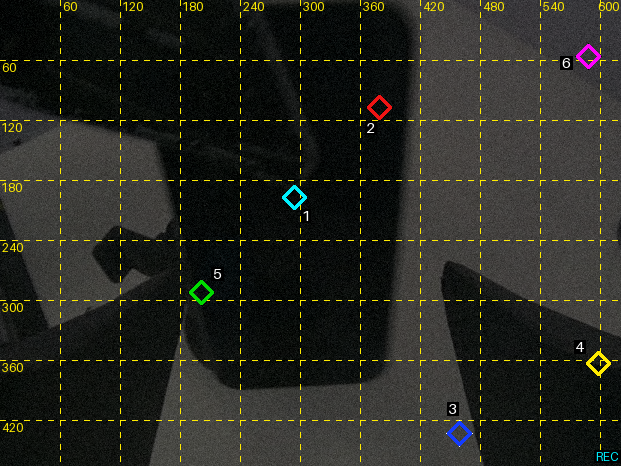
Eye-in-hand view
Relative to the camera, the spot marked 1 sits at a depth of 13.6 cm.
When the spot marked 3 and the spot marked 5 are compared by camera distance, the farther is the spot marked 3.
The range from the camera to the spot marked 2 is 12.3 cm.
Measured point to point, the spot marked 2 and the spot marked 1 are 3.6 cm apart.
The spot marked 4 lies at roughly 7.0 cm from the camera.
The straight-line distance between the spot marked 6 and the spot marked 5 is 60.6 cm.
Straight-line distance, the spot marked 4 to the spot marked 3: 34.5 cm.
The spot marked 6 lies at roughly 55.0 cm from the camera.
